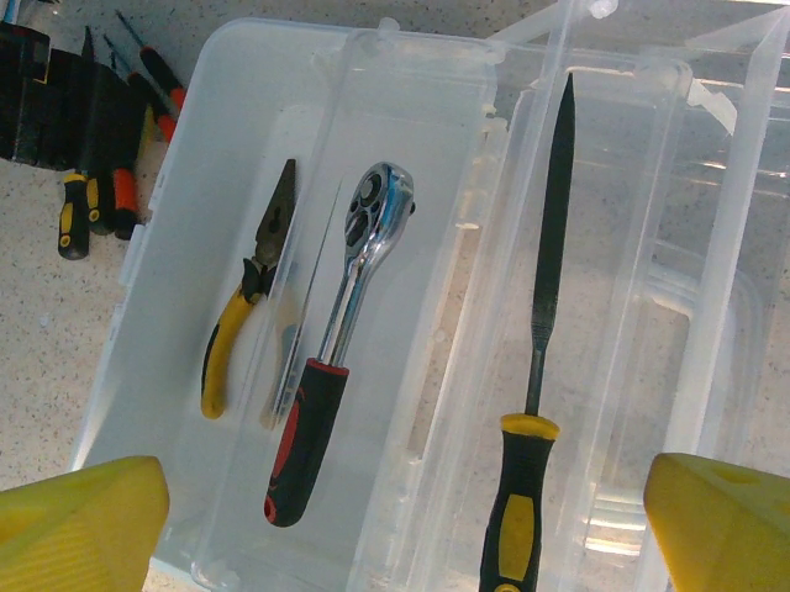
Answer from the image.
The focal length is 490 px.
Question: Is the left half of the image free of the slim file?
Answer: yes

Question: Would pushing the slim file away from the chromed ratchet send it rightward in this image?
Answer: yes

